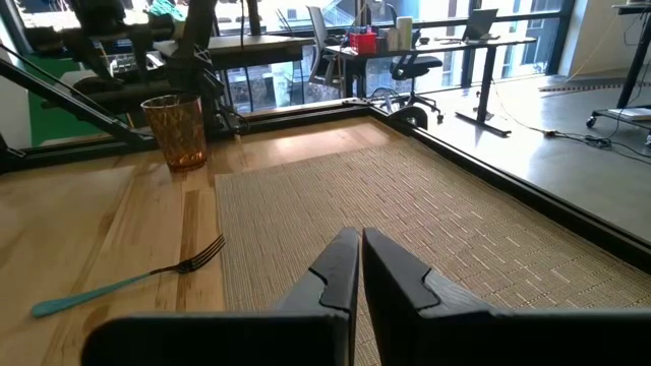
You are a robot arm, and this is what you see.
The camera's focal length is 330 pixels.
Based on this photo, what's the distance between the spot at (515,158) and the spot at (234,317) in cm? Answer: 269 cm
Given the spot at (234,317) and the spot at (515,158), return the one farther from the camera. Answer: The spot at (515,158)
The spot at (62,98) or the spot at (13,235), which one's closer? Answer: The spot at (13,235)
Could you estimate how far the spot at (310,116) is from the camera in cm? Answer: 75 cm
